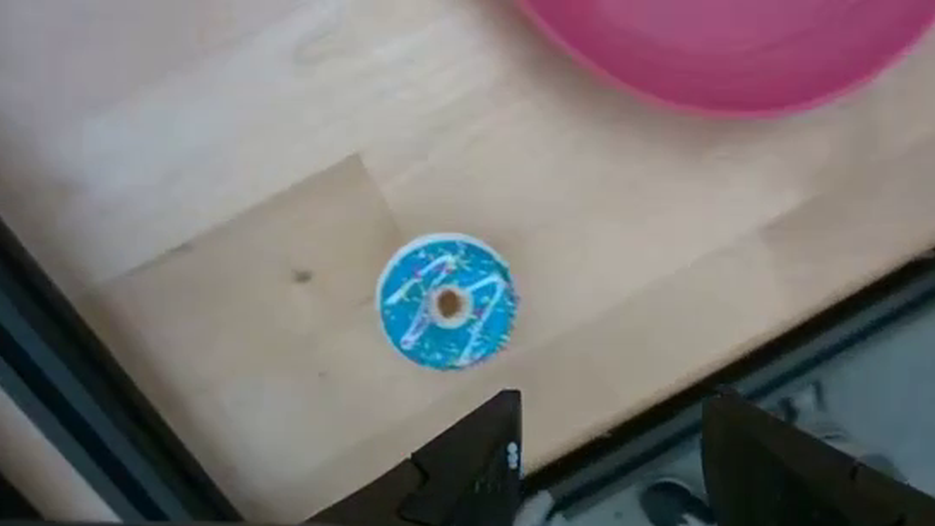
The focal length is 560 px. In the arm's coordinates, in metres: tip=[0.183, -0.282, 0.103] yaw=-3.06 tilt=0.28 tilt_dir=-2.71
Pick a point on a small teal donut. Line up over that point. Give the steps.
Small teal donut: at (444, 302)
Spot straight below the gripper: (504, 306)
Offset right in the image: about -0.020 m
Offset up in the image: about 0.003 m
Image right, in the arm's axes = (cos(yaw), sin(yaw)) = (cos(-3.06), sin(-3.06)) = (-0.997, -0.082)
Image up, in the arm's axes = (-sin(yaw), cos(yaw)) = (0.082, -0.997)
Move = offset right * image right + offset up * image up = -0.020 * (-0.997, -0.082) + 0.003 * (0.082, -0.997) = (0.020, -0.001) m
Target = tip + move = (0.183, -0.282) + (0.020, -0.001) = (0.203, -0.283) m
Distance to move = sqrt(0.020^2 + (-0.001)^2) = 0.02002 m
Already lined up (within 0.02 m)? 0.02002 >= 0.02, so no
